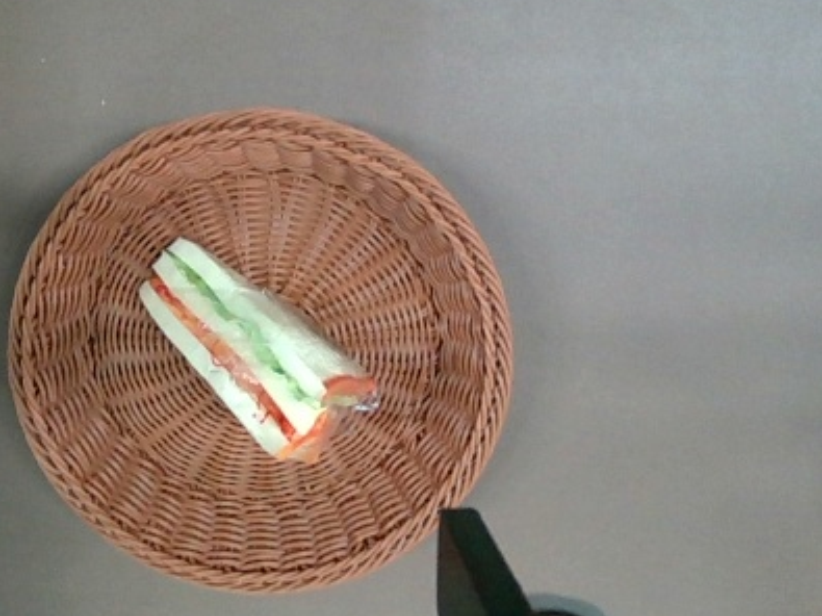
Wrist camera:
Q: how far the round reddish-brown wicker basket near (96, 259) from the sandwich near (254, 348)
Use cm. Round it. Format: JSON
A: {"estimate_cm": 13}
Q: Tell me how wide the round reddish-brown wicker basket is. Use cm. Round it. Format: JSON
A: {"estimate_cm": 29}
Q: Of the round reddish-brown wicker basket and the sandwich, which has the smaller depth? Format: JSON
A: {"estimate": "sandwich"}
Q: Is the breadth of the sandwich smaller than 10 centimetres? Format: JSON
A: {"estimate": true}
